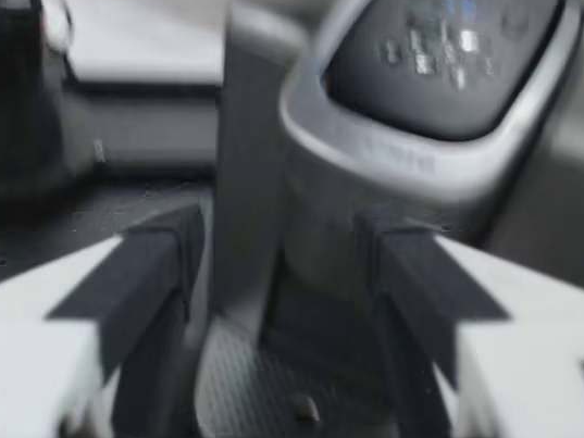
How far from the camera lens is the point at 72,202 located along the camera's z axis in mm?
647

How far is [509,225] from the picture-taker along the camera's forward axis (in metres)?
0.371

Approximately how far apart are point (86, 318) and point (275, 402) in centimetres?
43.0

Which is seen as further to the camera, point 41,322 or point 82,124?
point 82,124

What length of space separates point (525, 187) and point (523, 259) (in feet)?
0.148

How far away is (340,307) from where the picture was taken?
0.470 meters

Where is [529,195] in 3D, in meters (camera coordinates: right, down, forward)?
(0.121, -0.012, 0.356)

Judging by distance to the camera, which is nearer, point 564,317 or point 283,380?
point 564,317

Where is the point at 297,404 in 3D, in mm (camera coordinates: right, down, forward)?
(4, 131, 485)

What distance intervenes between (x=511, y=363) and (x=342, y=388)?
0.454 m

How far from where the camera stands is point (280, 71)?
36.8 cm

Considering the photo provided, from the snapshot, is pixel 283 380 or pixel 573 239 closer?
pixel 573 239

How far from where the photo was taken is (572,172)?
0.340 meters

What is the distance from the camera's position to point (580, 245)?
1.181ft

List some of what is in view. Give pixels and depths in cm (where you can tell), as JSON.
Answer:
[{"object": "dark panel", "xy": [448, 40]}, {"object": "coffee machine", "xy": [417, 84], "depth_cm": 28.6}, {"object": "perforated cup tray", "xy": [253, 388], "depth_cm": 48.8}]

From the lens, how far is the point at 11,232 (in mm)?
602

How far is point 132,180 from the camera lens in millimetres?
686

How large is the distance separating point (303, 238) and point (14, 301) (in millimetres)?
254
